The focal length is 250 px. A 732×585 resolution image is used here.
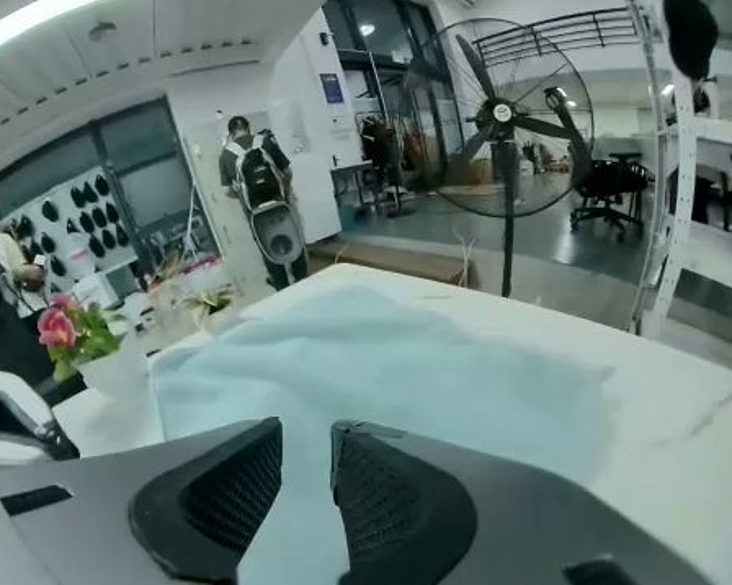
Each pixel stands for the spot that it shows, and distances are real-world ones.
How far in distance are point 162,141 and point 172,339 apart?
233.9 cm

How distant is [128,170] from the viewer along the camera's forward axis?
183.6 centimetres

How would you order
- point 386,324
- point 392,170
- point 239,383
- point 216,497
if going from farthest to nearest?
point 392,170 > point 386,324 > point 239,383 > point 216,497

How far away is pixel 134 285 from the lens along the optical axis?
2.137 metres

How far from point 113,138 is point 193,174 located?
1210mm

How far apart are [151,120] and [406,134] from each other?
3890 millimetres

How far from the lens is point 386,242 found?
2399mm

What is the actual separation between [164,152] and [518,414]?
3.519 m

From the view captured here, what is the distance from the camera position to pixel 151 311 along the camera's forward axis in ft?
6.645

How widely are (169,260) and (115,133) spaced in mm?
1719

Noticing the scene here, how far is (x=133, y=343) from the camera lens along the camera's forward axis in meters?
0.224

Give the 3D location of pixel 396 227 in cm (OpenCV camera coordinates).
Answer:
(33.2, -68.1, 263.8)

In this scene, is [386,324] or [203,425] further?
[386,324]

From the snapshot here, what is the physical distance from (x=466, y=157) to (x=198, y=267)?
250.4cm

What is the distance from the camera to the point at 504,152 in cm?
90.5

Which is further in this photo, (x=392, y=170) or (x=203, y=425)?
(x=392, y=170)

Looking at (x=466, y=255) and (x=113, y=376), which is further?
(x=466, y=255)

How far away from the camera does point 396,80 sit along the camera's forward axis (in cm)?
379.7

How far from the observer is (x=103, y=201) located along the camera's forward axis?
5.655 feet

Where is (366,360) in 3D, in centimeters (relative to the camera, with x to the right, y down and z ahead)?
(0.2, 6.7, 24.1)

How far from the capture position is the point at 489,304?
0.302 metres

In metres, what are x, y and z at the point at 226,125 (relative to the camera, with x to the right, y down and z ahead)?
(-1.277, -1.682, 1.901)

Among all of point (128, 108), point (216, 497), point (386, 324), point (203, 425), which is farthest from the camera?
point (128, 108)
